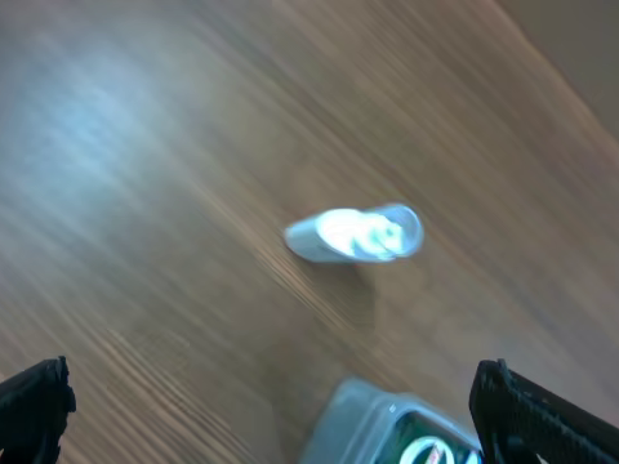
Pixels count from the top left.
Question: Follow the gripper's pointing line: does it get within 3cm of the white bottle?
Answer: No.

